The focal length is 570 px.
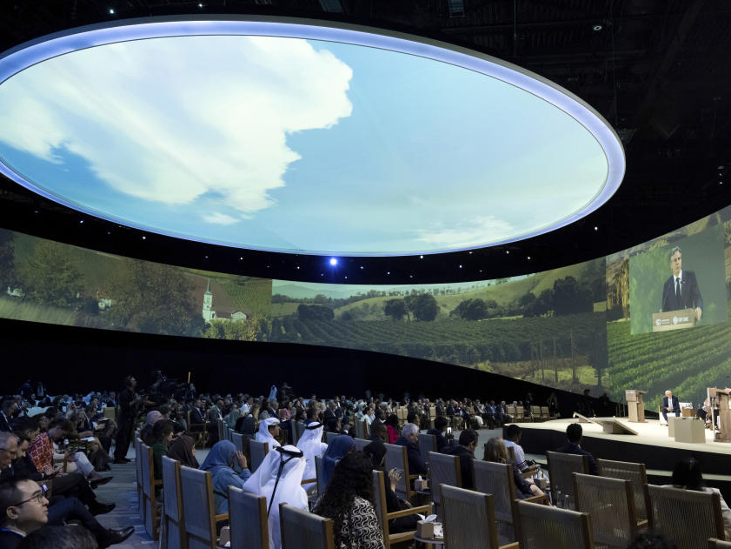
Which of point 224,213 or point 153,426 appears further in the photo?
point 224,213

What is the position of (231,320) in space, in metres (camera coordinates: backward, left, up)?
(-21.86, 5.17, -1.78)

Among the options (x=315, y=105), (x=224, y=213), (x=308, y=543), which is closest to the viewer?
(x=308, y=543)

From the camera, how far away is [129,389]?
436 inches

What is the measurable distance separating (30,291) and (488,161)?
13.8m

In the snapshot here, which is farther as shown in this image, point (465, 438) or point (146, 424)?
point (146, 424)

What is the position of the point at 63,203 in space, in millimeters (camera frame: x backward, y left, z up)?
(-13198, 7033, 1657)

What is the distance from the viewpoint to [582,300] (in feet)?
64.7

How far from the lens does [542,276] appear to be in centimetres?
2153

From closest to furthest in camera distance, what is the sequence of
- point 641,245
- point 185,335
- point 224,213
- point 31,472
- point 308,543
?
point 308,543 < point 31,472 < point 224,213 < point 641,245 < point 185,335

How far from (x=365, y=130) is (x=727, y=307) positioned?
9478 millimetres

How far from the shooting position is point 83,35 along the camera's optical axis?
5.89 metres

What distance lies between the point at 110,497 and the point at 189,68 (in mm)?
5711

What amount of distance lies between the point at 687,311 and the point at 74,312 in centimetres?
1738

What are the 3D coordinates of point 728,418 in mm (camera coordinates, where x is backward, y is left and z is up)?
(-9058, -5858, -2326)

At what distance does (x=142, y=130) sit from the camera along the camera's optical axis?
861 cm

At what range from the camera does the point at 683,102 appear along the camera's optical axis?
1064cm

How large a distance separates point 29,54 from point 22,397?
41.4ft

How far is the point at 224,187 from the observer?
10941 millimetres

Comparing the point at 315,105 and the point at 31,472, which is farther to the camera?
the point at 315,105

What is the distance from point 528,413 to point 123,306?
46.9ft

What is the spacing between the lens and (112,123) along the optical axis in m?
8.37

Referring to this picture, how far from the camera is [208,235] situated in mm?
14698
